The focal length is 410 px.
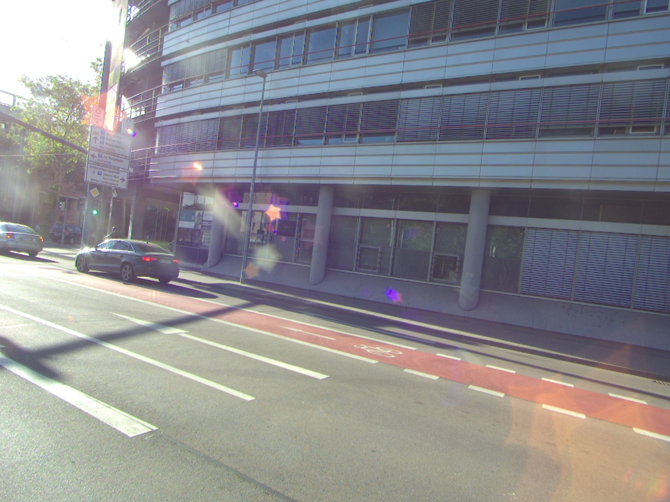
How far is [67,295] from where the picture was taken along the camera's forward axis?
30.8 ft

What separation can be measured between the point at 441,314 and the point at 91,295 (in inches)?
418

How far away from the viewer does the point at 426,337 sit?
1078 cm

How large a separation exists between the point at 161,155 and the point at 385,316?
15.8m

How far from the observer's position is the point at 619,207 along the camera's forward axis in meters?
13.1

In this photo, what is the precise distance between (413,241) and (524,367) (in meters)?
7.89

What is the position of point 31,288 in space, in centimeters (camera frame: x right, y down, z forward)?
(-740, 86, 968)

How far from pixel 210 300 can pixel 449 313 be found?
25.8 feet

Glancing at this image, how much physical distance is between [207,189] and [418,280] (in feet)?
41.4

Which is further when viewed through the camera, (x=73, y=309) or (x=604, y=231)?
(x=604, y=231)

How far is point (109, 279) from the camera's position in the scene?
14053mm

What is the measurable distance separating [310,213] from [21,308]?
11796 millimetres

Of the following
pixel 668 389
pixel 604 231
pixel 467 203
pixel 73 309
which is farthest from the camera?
pixel 467 203

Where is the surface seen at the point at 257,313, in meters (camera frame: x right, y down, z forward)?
(-2.07, 1.59, 10.87)

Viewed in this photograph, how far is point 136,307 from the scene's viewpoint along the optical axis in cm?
909

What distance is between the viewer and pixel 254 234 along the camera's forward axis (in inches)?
770

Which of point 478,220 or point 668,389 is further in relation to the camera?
point 478,220

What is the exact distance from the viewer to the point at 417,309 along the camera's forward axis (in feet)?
47.9

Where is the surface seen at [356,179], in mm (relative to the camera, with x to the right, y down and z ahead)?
(822, -2583, 15738)

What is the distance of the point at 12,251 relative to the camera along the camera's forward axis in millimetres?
18556

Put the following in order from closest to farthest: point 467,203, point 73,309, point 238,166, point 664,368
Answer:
1. point 73,309
2. point 664,368
3. point 467,203
4. point 238,166

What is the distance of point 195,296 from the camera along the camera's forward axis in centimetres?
1243

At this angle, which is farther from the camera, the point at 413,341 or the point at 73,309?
the point at 413,341
